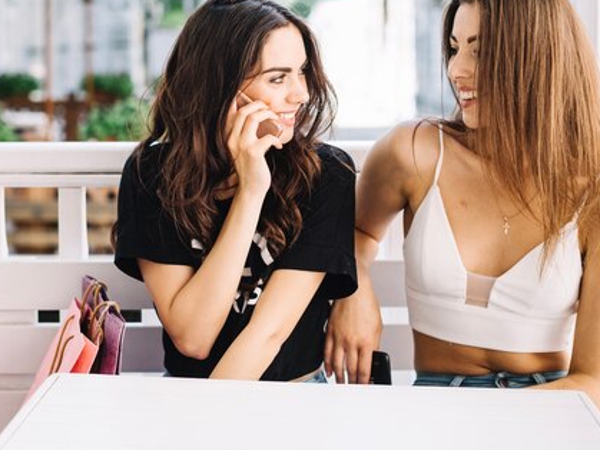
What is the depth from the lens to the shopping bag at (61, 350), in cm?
172.3
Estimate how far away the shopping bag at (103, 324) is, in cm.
170.5
